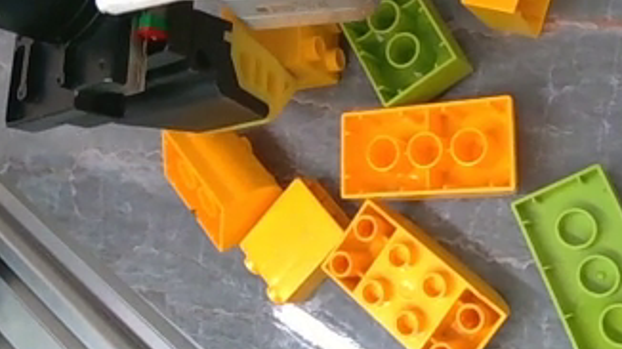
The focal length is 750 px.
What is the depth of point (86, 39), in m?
0.219
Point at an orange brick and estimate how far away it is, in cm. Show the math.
Pixel: (428, 147)
Edge pixels: (425, 105), (430, 195)
Apparent size = sqrt((430 - 425)^2 + (195 - 105)^2) = 90 px
Actual size ≈ 3.1 cm
Depth = focal length * actual size / apparent size = 750 * 3.1 / 90 = 25.8 cm
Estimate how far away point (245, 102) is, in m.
0.248
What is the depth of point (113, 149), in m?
0.367
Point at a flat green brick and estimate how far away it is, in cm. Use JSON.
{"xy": [603, 275], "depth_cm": 23.5}
